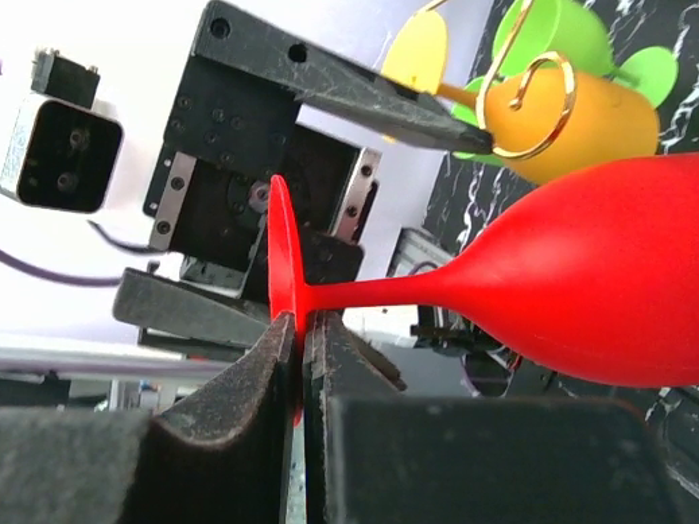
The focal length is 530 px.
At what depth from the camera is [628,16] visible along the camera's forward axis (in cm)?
58.9

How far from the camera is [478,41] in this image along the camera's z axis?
2.796 feet

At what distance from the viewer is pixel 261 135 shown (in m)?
0.227

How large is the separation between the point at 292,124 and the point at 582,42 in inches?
14.33

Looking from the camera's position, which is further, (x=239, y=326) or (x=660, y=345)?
(x=239, y=326)

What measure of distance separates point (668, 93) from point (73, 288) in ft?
2.613

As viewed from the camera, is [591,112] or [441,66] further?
[591,112]

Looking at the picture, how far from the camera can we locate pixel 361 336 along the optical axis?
0.589m

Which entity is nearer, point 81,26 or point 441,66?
point 441,66

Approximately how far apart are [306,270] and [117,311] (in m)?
0.082

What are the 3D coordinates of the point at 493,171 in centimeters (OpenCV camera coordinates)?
(20.3, -12.8, 75.5)

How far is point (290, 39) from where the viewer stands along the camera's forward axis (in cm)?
20.2

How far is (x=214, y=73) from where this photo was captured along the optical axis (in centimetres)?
21.6

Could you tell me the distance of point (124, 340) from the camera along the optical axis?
0.831 metres

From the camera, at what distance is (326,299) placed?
0.146m

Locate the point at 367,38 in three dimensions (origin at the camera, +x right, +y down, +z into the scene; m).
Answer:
(0.026, -0.337, 0.797)

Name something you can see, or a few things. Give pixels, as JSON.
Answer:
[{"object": "yellow glass", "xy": [569, 128]}]

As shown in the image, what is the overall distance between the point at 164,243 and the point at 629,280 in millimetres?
180
